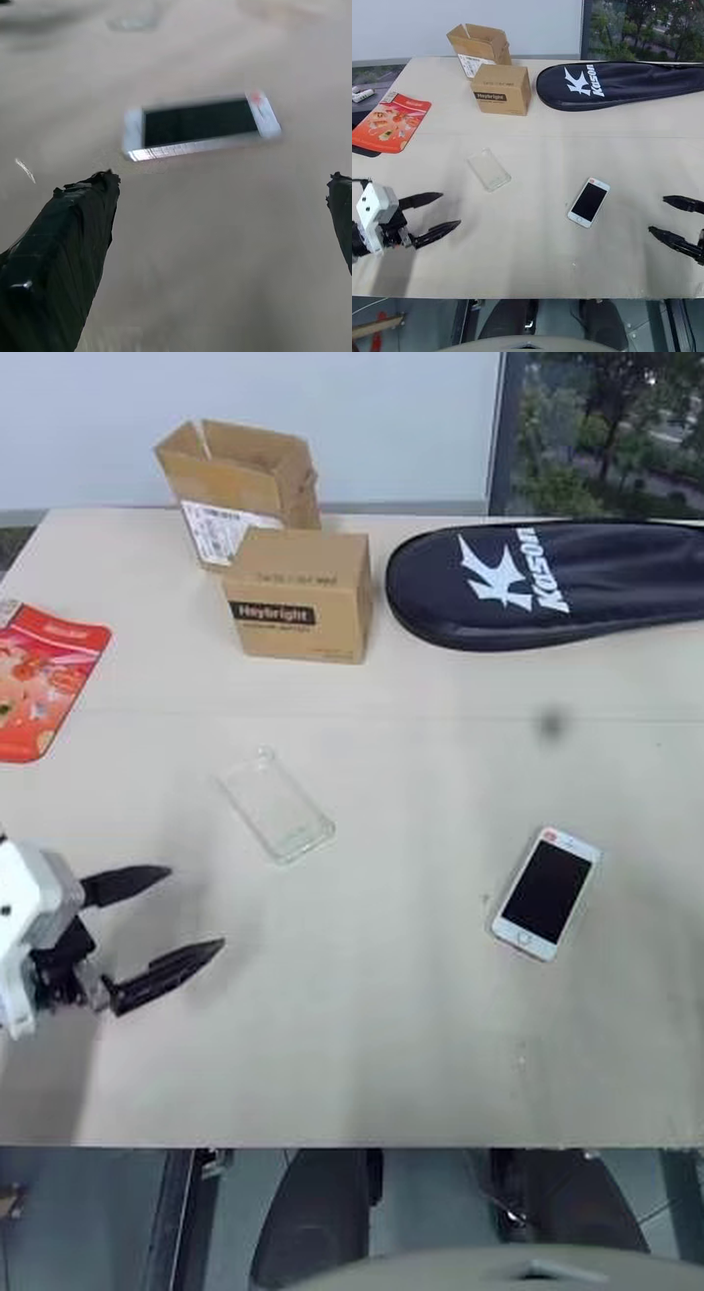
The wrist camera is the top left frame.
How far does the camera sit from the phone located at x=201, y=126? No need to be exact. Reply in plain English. The phone located at x=201, y=126 is at a depth of 0.25 metres.
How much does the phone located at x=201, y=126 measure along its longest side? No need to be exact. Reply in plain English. The estimated length of the phone located at x=201, y=126 is 0.12 metres.
